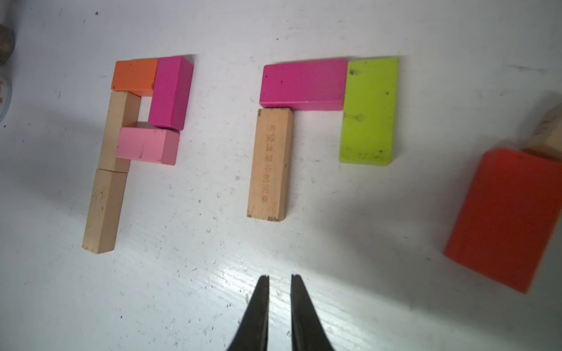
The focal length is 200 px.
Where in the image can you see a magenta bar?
(304, 84)

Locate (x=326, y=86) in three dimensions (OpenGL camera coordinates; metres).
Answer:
(0.032, 0.054, -0.132)

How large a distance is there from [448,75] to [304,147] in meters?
0.10

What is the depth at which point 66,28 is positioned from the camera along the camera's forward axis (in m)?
0.27

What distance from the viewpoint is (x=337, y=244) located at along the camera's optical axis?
0.440 feet

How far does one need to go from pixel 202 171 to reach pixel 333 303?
13.9cm

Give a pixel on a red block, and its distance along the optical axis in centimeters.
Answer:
(505,218), 9.9 centimeters

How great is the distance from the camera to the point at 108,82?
8.99 inches

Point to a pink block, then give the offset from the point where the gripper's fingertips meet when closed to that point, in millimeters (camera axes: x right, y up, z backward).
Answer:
(147, 145), offset (-120, 74, -83)

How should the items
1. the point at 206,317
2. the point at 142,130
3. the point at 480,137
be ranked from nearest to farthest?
the point at 480,137 → the point at 206,317 → the point at 142,130

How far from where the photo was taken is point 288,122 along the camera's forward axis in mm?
139

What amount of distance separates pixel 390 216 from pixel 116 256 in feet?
0.83

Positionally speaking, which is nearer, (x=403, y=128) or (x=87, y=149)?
(x=403, y=128)

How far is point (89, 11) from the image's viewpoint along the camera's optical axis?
25.3 centimetres

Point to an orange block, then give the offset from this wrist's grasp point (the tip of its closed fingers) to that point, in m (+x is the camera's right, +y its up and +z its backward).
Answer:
[135, 76], offset (-0.141, 0.139, -0.097)

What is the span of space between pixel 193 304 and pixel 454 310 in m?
0.18

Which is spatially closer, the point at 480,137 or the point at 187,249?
the point at 480,137

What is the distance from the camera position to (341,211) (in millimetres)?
135

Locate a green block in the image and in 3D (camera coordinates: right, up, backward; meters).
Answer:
[369, 112], at (0.055, 0.035, -0.121)

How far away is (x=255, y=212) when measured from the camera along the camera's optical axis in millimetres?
139

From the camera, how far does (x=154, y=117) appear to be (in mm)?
178

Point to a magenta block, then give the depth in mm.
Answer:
(170,90), 175 mm

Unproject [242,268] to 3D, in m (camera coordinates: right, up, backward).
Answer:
(-0.029, -0.070, -0.154)
